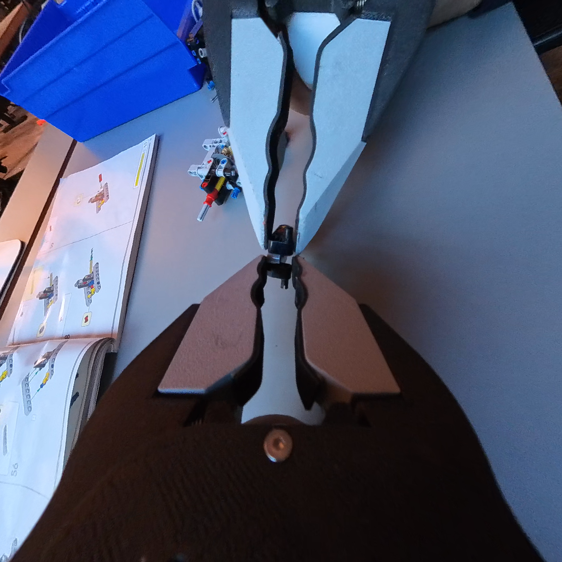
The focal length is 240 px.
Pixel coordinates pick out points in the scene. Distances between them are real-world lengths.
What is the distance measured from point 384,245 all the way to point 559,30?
227 mm

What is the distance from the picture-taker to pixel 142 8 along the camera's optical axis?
0.753 feet

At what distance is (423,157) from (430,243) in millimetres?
64

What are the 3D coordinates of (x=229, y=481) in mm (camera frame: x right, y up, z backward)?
(-10, -38, -45)

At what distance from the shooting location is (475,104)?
0.157 meters

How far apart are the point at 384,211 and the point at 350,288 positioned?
0.190 feet

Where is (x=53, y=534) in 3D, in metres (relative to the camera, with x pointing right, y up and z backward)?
(-0.040, -0.045, -0.041)

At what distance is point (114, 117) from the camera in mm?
354

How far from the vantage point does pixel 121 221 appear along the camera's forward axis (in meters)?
0.271

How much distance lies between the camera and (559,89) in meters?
0.755

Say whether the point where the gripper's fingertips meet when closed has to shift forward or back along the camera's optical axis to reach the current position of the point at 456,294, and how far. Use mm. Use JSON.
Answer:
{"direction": "back", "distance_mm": 24}

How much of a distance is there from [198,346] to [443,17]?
0.959 ft

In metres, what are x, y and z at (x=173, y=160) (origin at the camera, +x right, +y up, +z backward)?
(-0.127, 0.143, -0.279)

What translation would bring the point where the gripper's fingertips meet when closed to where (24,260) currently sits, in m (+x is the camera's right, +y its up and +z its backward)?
(-0.381, 0.015, -0.198)

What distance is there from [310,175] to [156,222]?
0.204m

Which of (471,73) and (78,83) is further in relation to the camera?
(78,83)

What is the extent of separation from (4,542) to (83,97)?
48.0cm

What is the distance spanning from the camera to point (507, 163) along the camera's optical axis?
0.455 feet

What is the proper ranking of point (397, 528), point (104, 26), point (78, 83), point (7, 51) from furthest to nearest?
point (7, 51)
point (78, 83)
point (104, 26)
point (397, 528)

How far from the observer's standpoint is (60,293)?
0.272m

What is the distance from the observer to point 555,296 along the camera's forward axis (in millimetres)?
112

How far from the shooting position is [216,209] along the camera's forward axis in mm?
224

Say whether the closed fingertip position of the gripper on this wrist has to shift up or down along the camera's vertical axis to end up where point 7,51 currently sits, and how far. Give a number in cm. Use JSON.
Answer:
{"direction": "up", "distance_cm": 126.2}

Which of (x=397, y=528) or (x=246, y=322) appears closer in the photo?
(x=397, y=528)

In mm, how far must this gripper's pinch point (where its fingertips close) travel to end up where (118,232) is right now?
220

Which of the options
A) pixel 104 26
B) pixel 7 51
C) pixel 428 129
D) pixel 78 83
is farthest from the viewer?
pixel 7 51

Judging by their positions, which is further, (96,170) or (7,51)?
(7,51)
